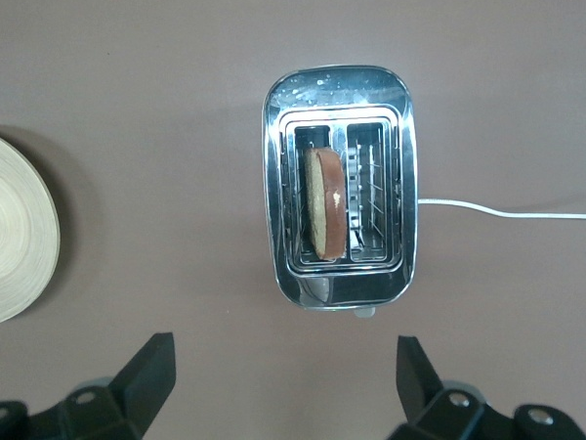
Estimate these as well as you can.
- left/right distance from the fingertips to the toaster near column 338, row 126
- 0.036 metres to the right, more or less.
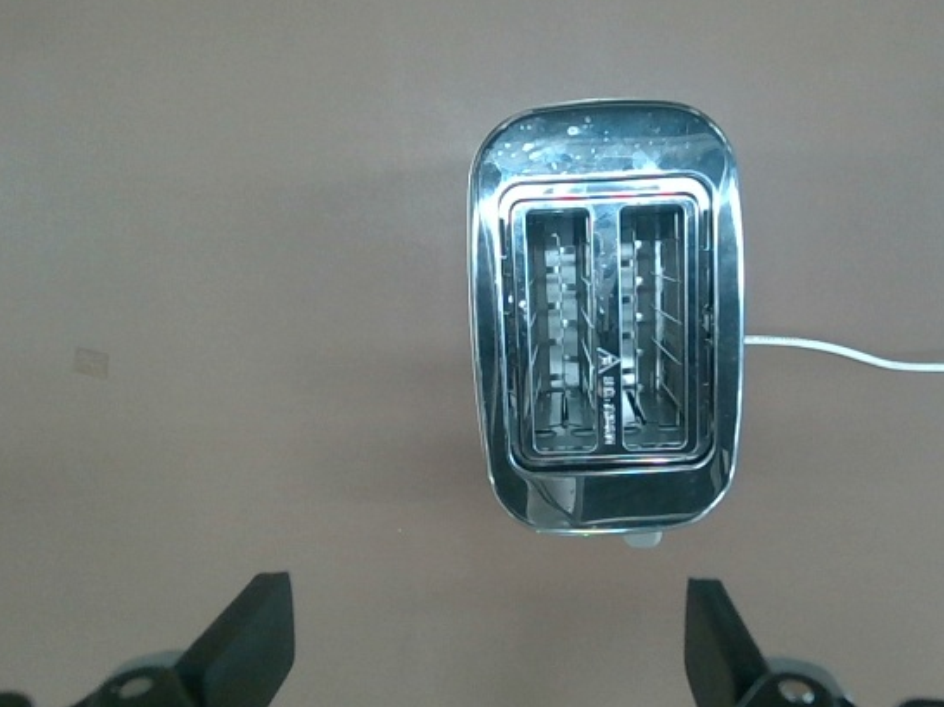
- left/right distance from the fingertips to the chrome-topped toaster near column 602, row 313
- 0.048 metres to the right, more or less.
